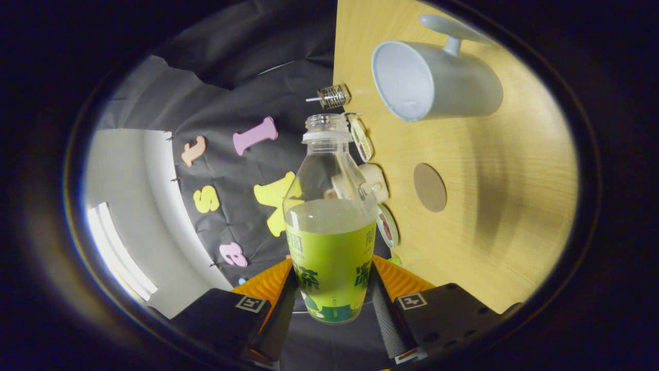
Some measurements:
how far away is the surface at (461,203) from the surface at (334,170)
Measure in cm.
I get 24.6 centimeters.
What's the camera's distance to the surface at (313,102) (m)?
0.779 meters from the camera.
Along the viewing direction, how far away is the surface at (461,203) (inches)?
I'd say 8.4 inches.
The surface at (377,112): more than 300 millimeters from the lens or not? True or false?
true
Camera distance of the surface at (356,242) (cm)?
About 8.6 centimeters from the camera.
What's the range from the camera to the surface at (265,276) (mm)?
Depth: 91 millimeters.
